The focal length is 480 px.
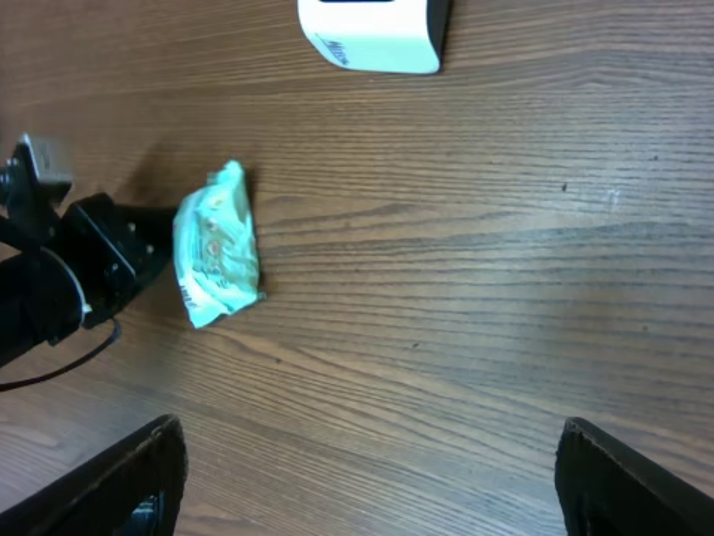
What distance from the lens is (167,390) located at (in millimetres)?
461

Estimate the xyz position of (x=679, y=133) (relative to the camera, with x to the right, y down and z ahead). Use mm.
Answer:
(186, -78, 271)

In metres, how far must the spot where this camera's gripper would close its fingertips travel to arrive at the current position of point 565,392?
0.250

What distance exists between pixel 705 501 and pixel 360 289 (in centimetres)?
30.8

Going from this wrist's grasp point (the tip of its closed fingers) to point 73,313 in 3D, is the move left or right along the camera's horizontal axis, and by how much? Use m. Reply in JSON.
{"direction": "left", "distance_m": 0.184}

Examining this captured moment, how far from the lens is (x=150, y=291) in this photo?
466 mm

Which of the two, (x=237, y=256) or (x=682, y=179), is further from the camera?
(x=237, y=256)

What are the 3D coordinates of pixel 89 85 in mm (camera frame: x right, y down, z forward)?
(-273, -186, 496)

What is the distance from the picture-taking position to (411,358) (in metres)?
0.349

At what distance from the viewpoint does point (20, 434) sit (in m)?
0.574

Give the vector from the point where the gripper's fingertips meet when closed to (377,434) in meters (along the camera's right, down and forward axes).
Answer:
(0.013, 0.091, 0.269)

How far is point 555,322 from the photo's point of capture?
0.999ft

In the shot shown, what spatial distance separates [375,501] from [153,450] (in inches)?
12.68

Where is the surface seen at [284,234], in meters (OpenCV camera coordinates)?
(-0.058, -0.027, 0.395)

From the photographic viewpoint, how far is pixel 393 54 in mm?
318

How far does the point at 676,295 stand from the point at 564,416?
9.9 centimetres

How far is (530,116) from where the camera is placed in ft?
1.008

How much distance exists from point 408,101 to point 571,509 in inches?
11.99

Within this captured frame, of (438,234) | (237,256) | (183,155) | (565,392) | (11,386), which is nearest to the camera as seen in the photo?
(565,392)

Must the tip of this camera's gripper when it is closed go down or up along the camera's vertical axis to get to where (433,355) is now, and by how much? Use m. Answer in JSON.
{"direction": "down", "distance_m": 0.027}

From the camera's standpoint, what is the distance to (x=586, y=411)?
29.8 cm

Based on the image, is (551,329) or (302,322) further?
(302,322)

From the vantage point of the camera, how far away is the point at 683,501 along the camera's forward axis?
6.1 centimetres

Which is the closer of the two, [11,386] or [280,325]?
[280,325]

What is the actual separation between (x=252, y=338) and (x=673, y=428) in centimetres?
30.9

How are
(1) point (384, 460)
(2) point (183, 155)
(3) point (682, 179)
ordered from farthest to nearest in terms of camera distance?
(2) point (183, 155) → (1) point (384, 460) → (3) point (682, 179)
